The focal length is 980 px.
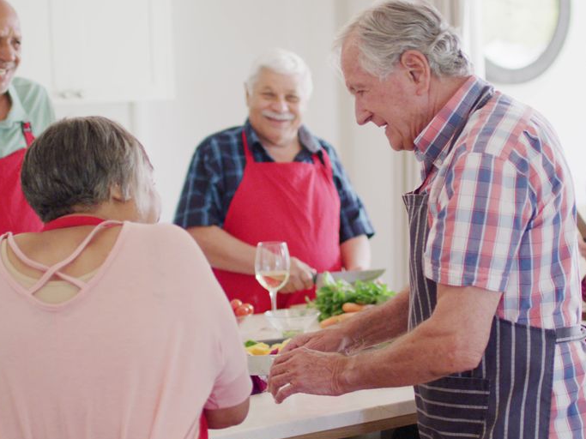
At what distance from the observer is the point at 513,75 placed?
5.44 meters

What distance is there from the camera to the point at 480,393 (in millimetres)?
1664

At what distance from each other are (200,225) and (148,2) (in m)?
1.88

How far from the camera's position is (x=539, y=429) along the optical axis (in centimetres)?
162

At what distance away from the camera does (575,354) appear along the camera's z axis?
5.41 feet

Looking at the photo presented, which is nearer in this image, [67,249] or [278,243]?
[67,249]

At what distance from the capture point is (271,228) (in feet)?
11.2

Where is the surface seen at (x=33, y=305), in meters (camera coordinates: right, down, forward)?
(-0.37, 0.12, 1.40)

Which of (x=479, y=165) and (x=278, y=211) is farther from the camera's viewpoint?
(x=278, y=211)

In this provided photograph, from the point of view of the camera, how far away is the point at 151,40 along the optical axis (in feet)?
16.0

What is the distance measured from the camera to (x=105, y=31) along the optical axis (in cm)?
474

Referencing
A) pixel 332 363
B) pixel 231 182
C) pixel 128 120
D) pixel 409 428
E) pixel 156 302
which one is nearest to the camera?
pixel 156 302

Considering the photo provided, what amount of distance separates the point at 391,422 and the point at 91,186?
2.62ft

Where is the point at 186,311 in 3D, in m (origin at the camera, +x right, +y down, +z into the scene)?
(-0.15, 0.13, 1.41)

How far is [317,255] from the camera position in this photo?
136 inches

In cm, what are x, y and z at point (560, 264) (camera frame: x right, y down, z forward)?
(44, 7, 160)

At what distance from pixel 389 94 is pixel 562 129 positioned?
4.20m

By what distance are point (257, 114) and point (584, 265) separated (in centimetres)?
217

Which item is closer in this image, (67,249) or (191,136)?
(67,249)

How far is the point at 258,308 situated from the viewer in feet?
11.0

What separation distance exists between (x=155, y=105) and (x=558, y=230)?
152 inches

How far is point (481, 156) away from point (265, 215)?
1.95 m

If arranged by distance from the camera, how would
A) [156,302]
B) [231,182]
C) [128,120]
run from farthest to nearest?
[128,120] > [231,182] > [156,302]
